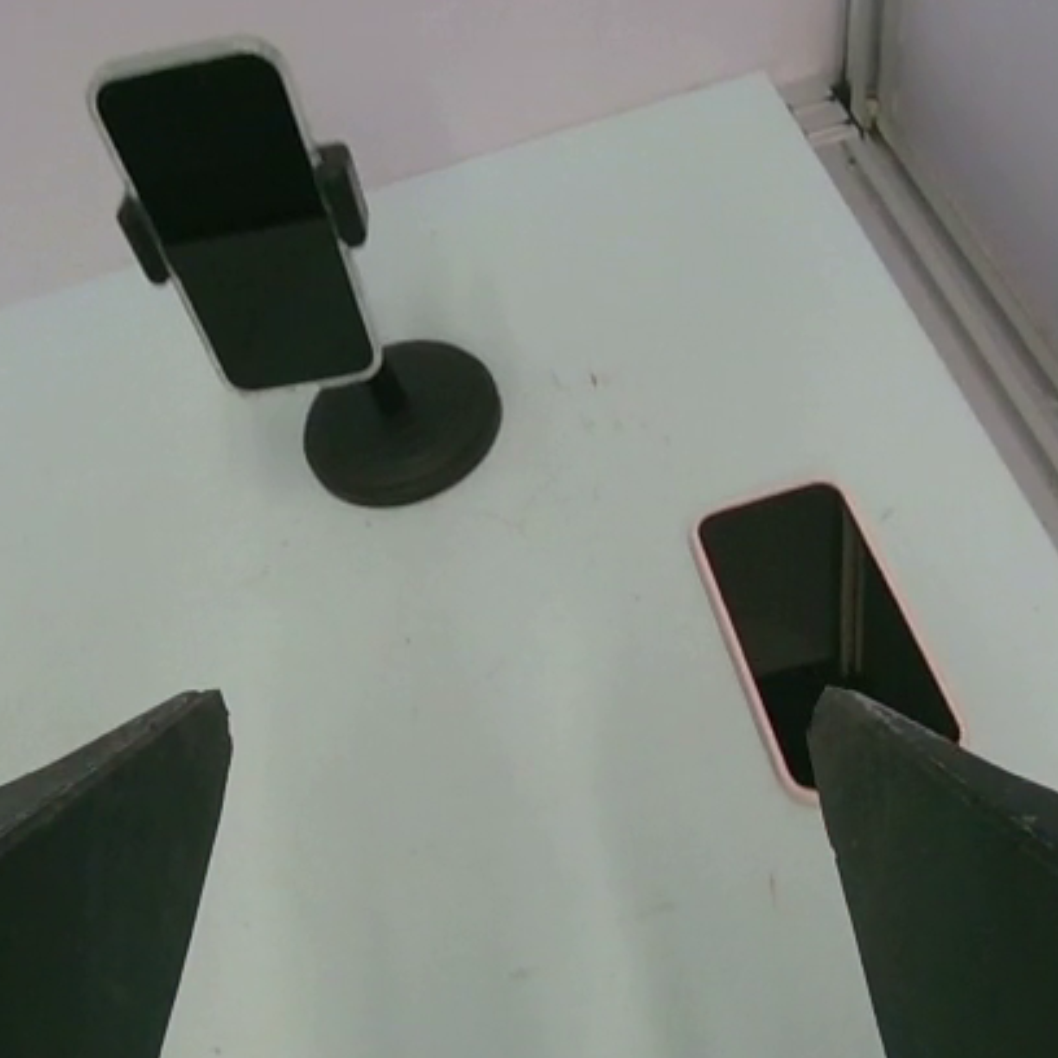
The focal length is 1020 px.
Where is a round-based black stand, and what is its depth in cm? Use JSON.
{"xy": [395, 439], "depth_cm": 53.7}
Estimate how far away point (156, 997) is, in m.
0.121
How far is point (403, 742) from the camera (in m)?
0.457
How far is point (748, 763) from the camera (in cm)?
41.7
